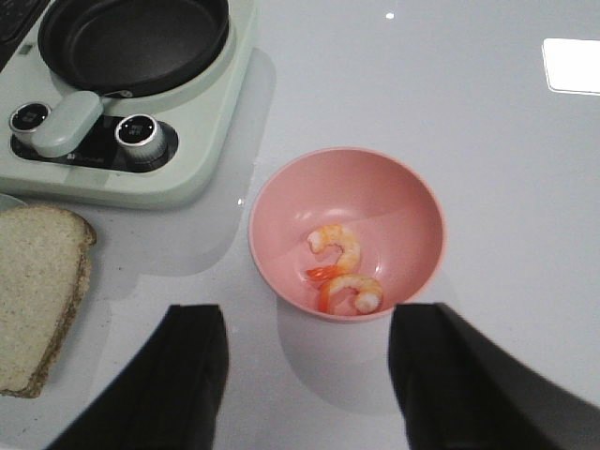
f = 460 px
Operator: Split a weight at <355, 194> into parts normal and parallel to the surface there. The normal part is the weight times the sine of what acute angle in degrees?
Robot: roughly 33 deg
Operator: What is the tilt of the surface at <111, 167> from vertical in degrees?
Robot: roughly 78 deg
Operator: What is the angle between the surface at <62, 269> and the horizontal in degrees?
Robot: roughly 13 deg
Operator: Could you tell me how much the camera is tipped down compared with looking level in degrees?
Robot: roughly 61 deg
